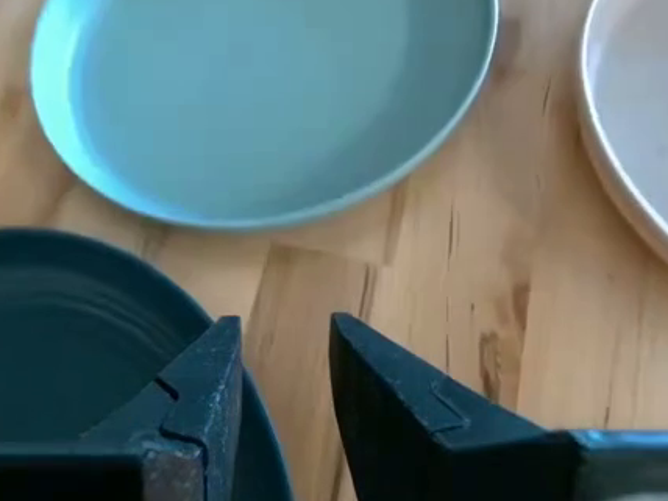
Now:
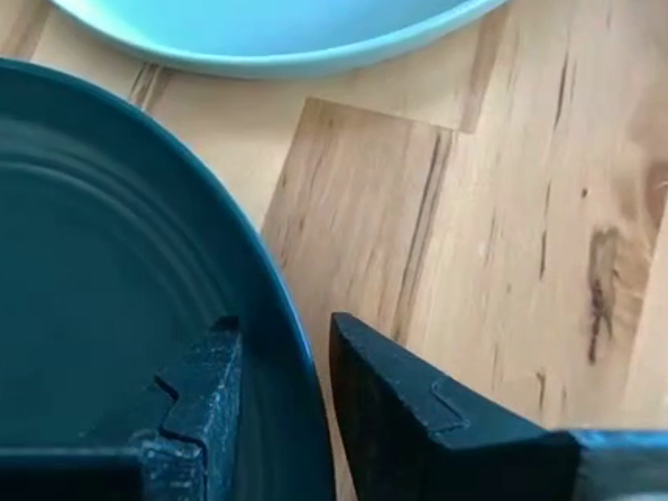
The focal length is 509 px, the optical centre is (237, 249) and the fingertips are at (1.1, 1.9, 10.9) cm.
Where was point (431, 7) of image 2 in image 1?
[356, 181]
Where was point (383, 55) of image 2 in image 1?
[326, 214]
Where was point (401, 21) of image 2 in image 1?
[336, 190]
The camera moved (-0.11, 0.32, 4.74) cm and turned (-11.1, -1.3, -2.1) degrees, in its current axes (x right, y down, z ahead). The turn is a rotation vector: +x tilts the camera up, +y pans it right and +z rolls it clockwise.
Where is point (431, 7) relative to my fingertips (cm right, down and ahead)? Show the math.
In image 1: (356, 181)
Lens distortion: small
With the camera's turn undone = (356, 181) rotated by (11.1, 1.3, 2.1) degrees = (378, 81)
Parallax in y = 81 - 7 = 74 px
Pixels from centre = 81 - 249 = -168 px
Depth = (focal length × move down - pixels from centre × move ahead) / parallax = (509 × 0.32 - (-168) × 4.74) / 74 = (162.88 - (-796.32)) / 74 = 959.2 / 74 = 13.0 cm
Right of the camera = (x - centre x) × depth / focal length = (431 - 237) × 13.0 / 509 = 5.0 cm
Down from the camera = (y - centre y) × depth / focal length = (7 - 249) × 13.0 / 509 = -6.2 cm
Offset = (right, down, depth) - fingertips = (5.0, -6.2, 13.0) - (1.1, 1.9, 10.9) = (3.9, -8.1, 2.1) cm
If I closed now, would that point be between the fingertips? no
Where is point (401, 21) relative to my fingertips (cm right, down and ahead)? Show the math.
In image 1: (336, 190)
Lens distortion: small
With the camera's turn undone = (336, 190) rotated by (11.1, 1.3, 2.1) degrees = (357, 90)
Parallax in y = 90 - 21 = 69 px
Pixels from centre = 90 - 249 = -159 px
Depth = (focal length × move down - pixels from centre × move ahead) / parallax = (509 × 0.32 - (-159) × 4.74) / 69 = (162.88 - (-753.66)) / 69 = 916.54 / 69 = 13.3 cm
Right of the camera = (x - centre x) × depth / focal length = (401 - 237) × 13.3 / 509 = 4.3 cm
Down from the camera = (y - centre y) × depth / focal length = (21 - 249) × 13.3 / 509 = -6.0 cm
Offset = (right, down, depth) - fingertips = (4.3, -6.0, 13.3) - (1.1, 1.9, 10.9) = (3.2, -7.9, 2.4) cm
If I closed now, would that point be between the fingertips? no
